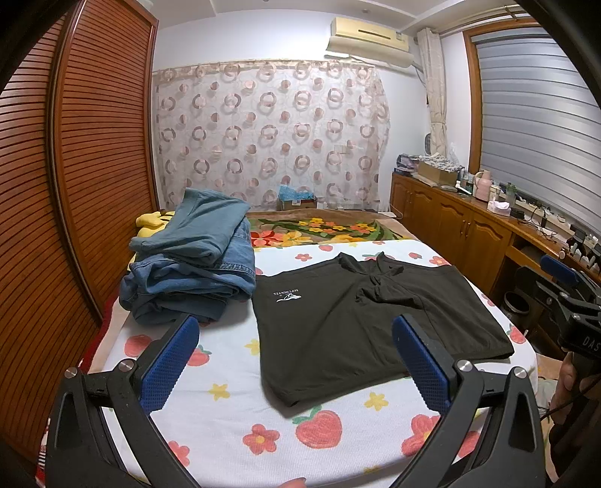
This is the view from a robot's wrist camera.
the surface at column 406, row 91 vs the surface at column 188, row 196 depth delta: 132.5 cm.
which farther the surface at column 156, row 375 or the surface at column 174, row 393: The surface at column 174, row 393.
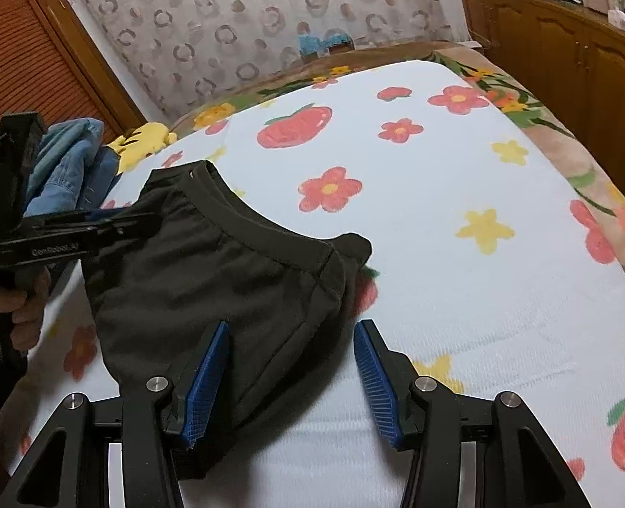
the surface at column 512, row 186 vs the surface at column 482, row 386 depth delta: 6.3 cm.
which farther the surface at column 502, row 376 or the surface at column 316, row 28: The surface at column 316, row 28.
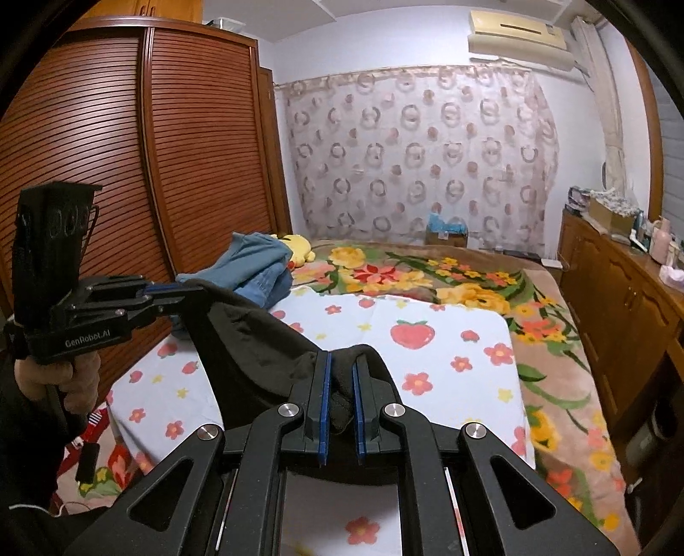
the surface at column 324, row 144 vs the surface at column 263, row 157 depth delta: 72.8 cm.
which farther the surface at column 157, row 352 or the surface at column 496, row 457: The surface at column 157, row 352.
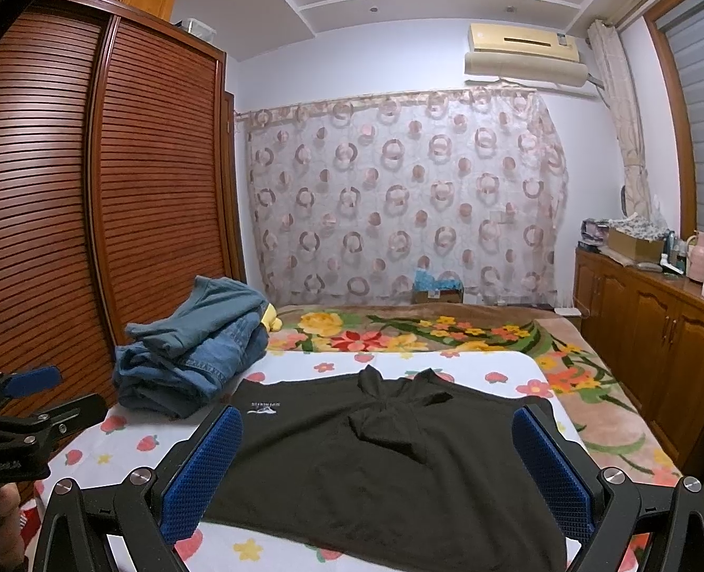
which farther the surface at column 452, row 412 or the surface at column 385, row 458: The surface at column 452, row 412.
